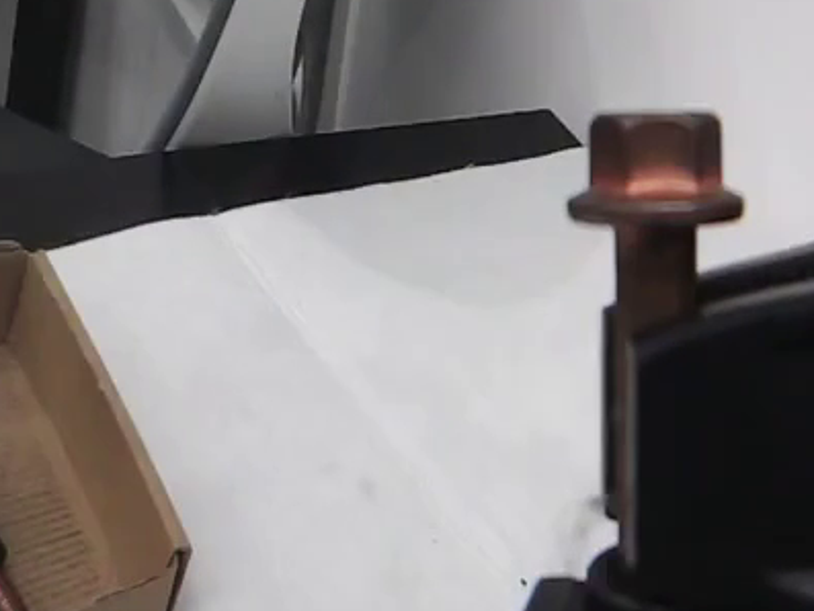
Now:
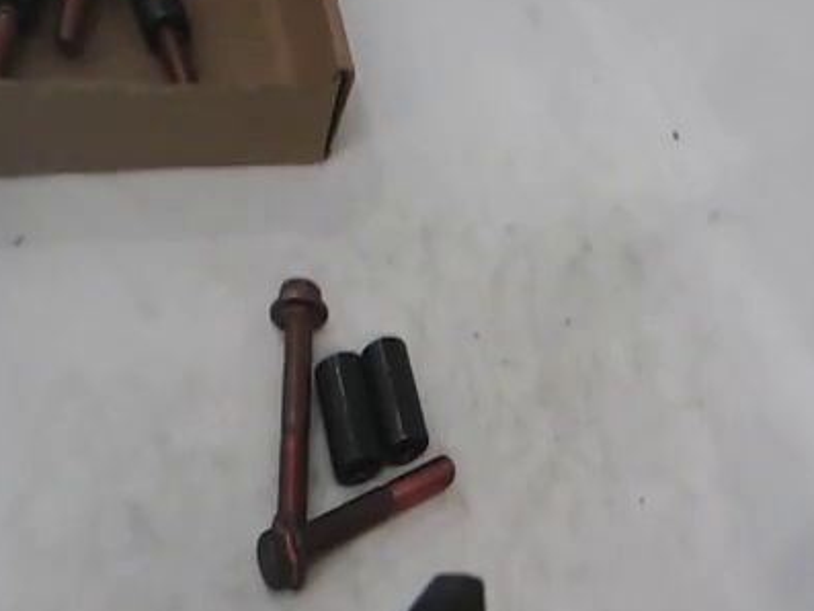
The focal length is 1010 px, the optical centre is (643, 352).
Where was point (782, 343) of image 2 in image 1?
out of view
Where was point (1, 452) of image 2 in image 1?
out of view
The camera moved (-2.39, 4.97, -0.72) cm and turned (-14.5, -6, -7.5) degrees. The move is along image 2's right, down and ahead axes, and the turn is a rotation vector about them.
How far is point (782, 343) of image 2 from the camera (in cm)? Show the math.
Same point in image 1: out of view, so can't triangulate
Estimated depth ≈ 40.1 cm
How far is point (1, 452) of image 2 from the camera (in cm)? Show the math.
Same point in image 1: out of view, so can't triangulate
Estimated depth ≈ 27.2 cm
